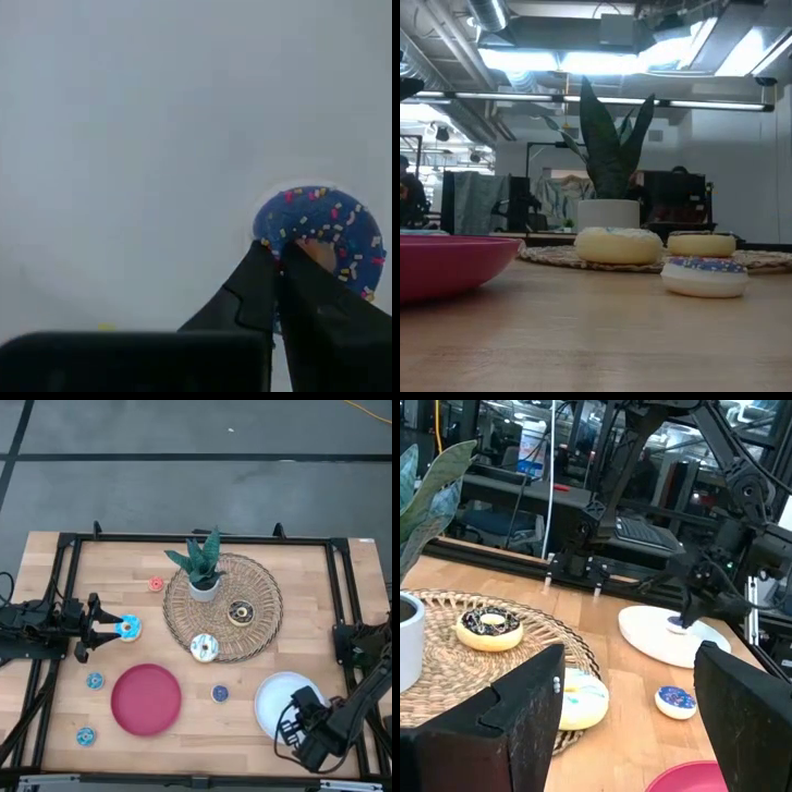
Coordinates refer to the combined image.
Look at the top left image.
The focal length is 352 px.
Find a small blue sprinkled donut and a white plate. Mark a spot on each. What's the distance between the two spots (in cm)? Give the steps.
Small blue sprinkled donut: at (326, 231), depth ≈ 10.3 cm
White plate: at (115, 163), depth ≈ 11.0 cm
Offset across the image ≈ 6.8 cm
Depth offset = 11.0 - 10.3 = 0.7 cm
Straight-line distance = √(offset across the image² + depth offset²) = √(6.8² + 0.7²) = 6.8 cm
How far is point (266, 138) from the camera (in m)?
0.110
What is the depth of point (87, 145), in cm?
11.0
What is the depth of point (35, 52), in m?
0.105
